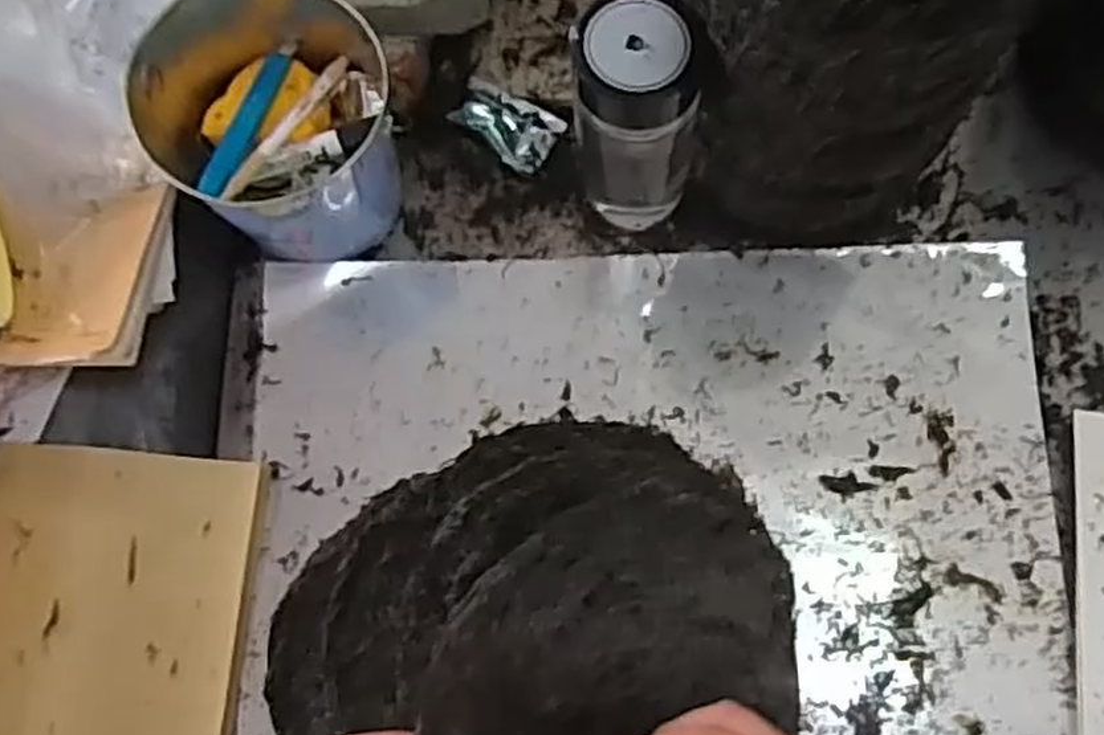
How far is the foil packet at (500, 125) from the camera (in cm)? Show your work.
Opposite edges: (461, 99), (552, 157)
Physical size ≈ 8.0 cm
Apparent size = √((552 − 461)² + (157 − 99)²) = 108 px
Focal length ≈ 940 px
Distance = focal length × physical size / apparent size = 940 × 8.0 / 108 = 69.6 cm
